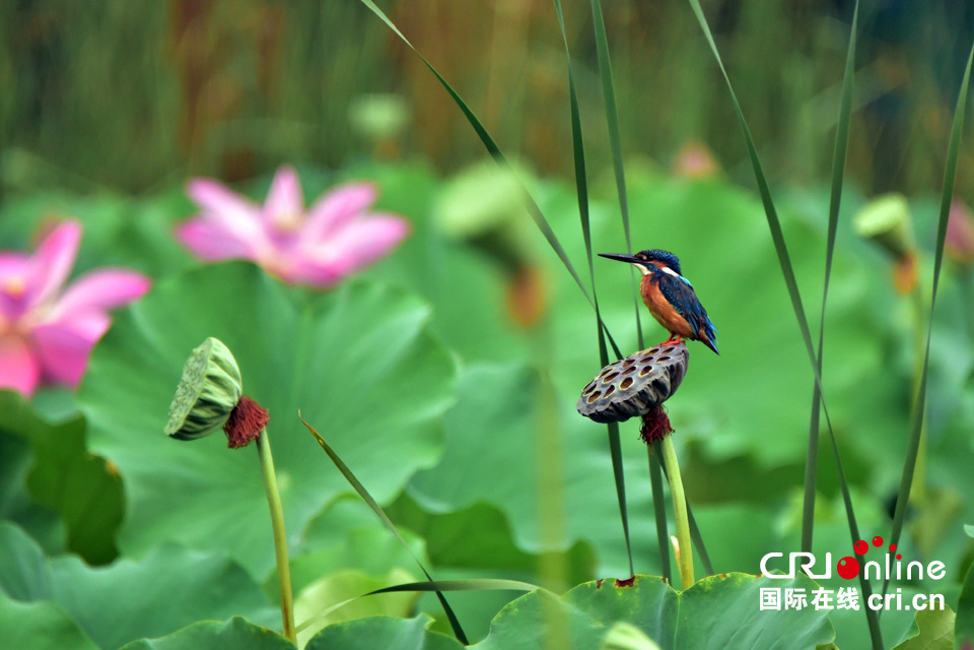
Camera-to-grass blade at pixel (429,586) range?
Maybe 121.8 centimetres.

What's the range from the camera to the green seed pod at pixel (205,392)?
Depth: 117.5 centimetres.

If you measured straight from the grass blade at pixel (429,586) to the green seed pod at pixel (205,392) with a ruler, what would you get?
About 26.7 centimetres.

